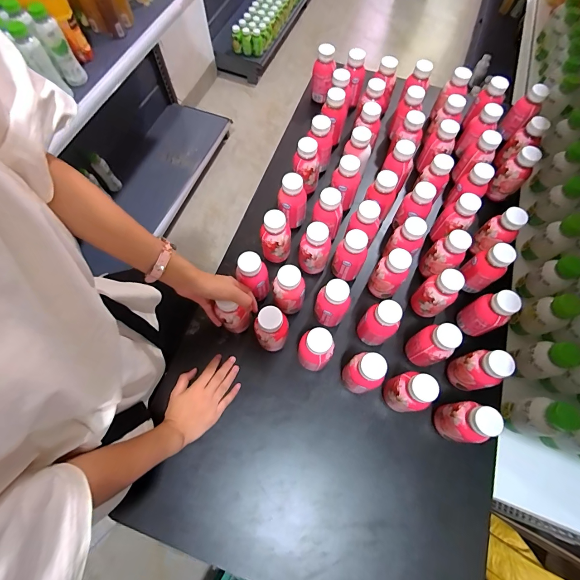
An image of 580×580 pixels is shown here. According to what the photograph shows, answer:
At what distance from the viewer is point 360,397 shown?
596 mm

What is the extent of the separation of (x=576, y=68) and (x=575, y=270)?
0.675m

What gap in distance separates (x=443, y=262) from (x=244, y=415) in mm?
465

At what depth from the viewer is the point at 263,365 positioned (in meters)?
0.610

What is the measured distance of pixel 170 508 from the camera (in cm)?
51.4

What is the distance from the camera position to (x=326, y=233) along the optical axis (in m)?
0.575

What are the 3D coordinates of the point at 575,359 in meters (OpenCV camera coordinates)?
(0.457, 0.111, 0.515)

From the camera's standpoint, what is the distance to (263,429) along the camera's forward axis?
22.42 inches

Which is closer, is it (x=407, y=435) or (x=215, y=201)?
(x=407, y=435)

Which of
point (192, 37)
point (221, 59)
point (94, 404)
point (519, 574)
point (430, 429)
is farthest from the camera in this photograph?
point (221, 59)

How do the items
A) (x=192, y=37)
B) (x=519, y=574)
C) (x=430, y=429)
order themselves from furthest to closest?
(x=192, y=37) → (x=519, y=574) → (x=430, y=429)

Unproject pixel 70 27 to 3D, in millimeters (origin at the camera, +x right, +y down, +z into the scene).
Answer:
(-644, -770, 943)

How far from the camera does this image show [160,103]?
5.791 ft

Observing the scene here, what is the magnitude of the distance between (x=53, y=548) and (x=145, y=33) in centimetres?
147.5

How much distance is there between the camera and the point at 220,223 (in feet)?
5.350

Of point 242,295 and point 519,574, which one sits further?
point 519,574

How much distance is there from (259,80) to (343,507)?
7.604 feet

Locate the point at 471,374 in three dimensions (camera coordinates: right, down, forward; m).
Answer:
(0.297, 0.139, 0.525)

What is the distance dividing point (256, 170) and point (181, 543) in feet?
5.329

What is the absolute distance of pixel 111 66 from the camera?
3.502 feet

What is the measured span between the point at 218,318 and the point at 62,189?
0.294m

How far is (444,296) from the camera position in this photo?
562 mm

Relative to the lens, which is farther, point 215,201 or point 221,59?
point 221,59
